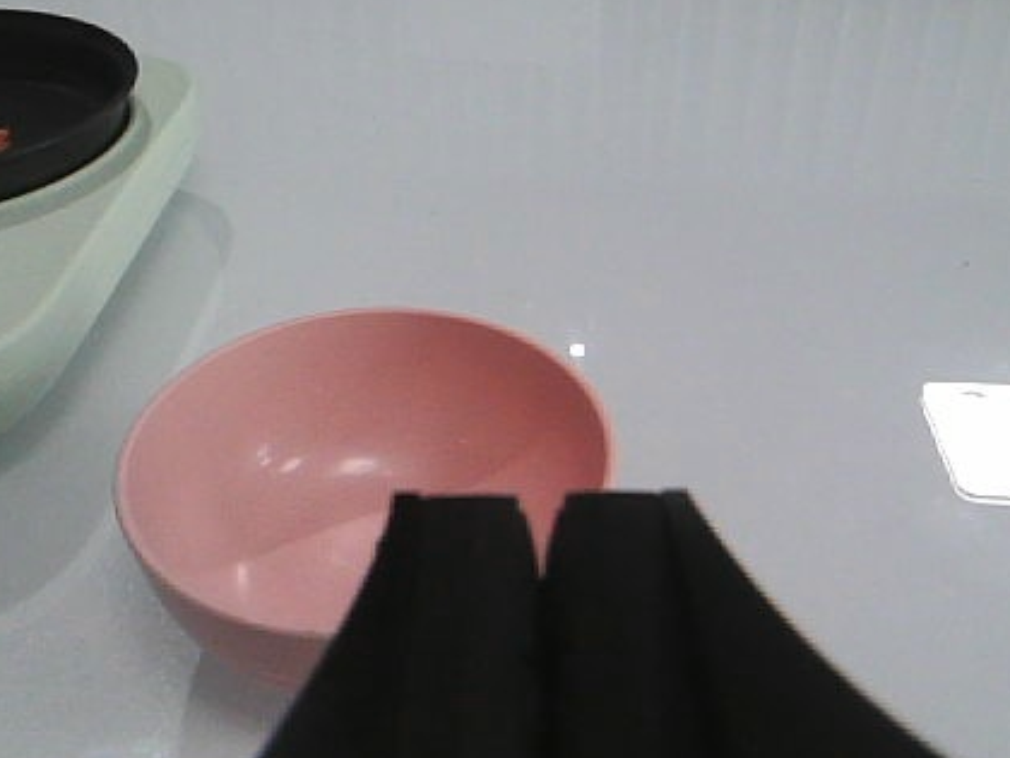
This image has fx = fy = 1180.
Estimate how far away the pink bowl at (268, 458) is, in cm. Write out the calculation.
Physical span ≈ 13.3 cm
Edge pixels: (149, 574), (557, 358)
Span in pixels = √((557 - 149)² + (574 - 358)²) = 462 px
Distance = focal length · physical span / span in pixels = 1180 · 13.3 / 462 = 34.0 cm
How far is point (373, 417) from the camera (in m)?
0.372
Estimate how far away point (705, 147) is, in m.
0.635
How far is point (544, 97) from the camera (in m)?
0.687
